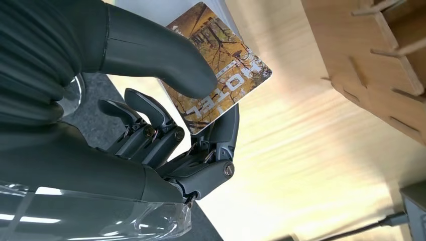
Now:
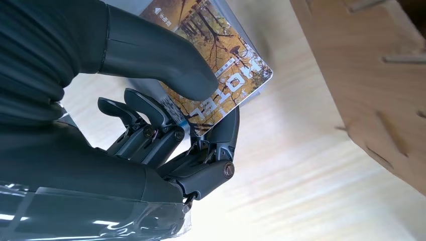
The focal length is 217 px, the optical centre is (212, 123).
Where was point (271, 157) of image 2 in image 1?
[268, 104]
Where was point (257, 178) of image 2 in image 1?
[257, 121]
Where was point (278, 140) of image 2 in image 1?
[274, 89]
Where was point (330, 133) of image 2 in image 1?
[317, 83]
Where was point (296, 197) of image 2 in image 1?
[288, 137]
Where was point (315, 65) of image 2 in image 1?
[307, 24]
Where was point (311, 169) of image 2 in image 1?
[301, 113]
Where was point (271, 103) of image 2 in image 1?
[269, 57]
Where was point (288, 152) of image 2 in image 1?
[283, 99]
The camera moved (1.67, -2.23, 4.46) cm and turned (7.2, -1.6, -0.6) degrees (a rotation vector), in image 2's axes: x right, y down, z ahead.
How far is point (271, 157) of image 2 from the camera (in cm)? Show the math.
Match in image 1: (268, 104)
Lens distortion: small
With the camera's turn undone = (268, 104) rotated by (-7.2, 1.6, 0.6) degrees = (274, 132)
Disparity in y = 132 - 157 = -25 px
Pixels from centre = 132 - 123 = 9 px
Depth = (focal length · move down - pixels from centre · move ahead) / disparity = (217 · (-2.23) - 9 · 4.46) / (-25) = (-483.91 - 40.14) / (-25) = -524.05 / (-25) = 21.0 cm
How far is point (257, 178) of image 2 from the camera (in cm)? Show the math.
Match in image 1: (257, 121)
Lens distortion: small
With the camera's turn undone = (257, 121) rotated by (-7.2, 1.6, 0.6) degrees = (264, 149)
Disparity in y = 149 - 178 = -29 px
Pixels from centre = 149 - 123 = 26 px
Depth = (focal length · move down - pixels from centre · move ahead) / disparity = (217 · (-2.23) - 26 · 4.46) / (-29) = (-483.91 - 115.96) / (-29) = -599.87 / (-29) = 20.7 cm
